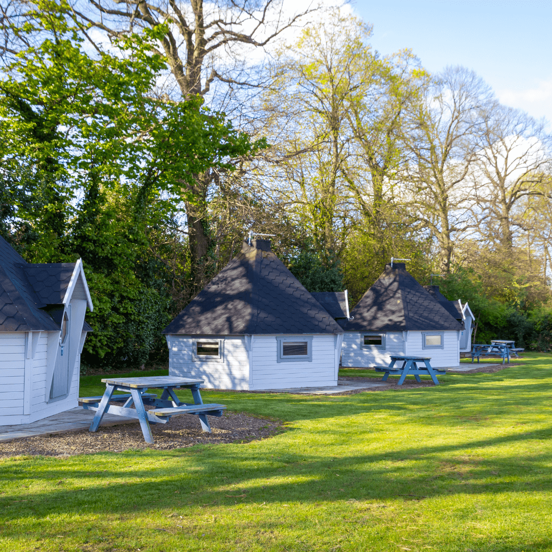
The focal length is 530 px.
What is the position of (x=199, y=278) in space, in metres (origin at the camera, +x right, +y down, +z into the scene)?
(-3.69, 0.13, 25.22)

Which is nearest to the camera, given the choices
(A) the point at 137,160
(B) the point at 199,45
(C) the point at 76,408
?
(C) the point at 76,408

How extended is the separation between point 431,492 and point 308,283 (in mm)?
23902

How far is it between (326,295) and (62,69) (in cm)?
1511

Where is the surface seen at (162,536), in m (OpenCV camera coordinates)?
(-0.97, 2.22, 4.48)

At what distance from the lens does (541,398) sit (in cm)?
1409

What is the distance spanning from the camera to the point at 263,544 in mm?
4379

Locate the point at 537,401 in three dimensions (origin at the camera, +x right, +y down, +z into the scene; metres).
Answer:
(6.68, 3.22, 13.44)

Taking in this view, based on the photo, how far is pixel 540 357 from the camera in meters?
33.8

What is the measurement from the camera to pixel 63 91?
18156 mm

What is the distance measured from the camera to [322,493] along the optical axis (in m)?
5.71

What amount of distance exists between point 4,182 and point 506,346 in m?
26.0

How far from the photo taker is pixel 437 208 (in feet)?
119

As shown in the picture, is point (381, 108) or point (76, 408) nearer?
point (76, 408)

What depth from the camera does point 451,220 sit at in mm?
38875

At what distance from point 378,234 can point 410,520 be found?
1144 inches

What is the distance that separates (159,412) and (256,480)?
8.39 feet

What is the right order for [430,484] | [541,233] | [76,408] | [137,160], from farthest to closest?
[541,233] > [137,160] > [76,408] > [430,484]

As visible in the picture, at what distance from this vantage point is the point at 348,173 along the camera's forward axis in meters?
34.4

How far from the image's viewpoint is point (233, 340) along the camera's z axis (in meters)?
17.1

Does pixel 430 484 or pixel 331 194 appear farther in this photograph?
pixel 331 194

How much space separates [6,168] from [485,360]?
27431mm

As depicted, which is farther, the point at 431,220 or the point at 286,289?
the point at 431,220
